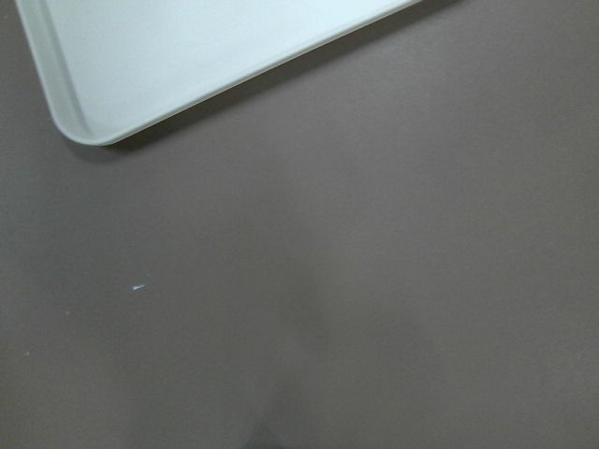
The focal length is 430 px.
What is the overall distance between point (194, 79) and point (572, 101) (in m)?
0.235

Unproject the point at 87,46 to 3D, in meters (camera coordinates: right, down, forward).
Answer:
(-0.146, -0.121, 0.295)

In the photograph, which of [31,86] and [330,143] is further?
[31,86]

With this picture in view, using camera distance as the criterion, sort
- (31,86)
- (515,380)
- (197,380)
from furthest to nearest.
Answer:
(31,86), (197,380), (515,380)

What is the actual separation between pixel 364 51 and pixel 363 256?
0.130 metres

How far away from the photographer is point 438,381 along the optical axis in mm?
258

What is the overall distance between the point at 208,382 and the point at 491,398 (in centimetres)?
17.2

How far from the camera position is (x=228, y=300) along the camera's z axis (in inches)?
10.85

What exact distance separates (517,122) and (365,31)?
10.9 centimetres

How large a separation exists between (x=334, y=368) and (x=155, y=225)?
146mm

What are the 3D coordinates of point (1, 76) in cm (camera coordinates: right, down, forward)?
(-21.0, -10.3, 30.3)

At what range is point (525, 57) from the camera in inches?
10.33

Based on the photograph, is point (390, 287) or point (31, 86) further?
point (31, 86)

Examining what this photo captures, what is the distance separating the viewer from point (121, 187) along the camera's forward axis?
288mm

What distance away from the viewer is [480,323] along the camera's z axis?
10.11 inches

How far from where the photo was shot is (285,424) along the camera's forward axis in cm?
26.7

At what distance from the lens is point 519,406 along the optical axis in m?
0.252

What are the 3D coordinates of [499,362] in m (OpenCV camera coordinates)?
(0.117, 0.082, 0.254)

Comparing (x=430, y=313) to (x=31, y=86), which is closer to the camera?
(x=430, y=313)

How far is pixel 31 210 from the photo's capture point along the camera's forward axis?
29.4 cm

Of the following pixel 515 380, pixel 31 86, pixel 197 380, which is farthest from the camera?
pixel 31 86

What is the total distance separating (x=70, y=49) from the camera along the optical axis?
0.973 feet

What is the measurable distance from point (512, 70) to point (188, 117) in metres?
0.205
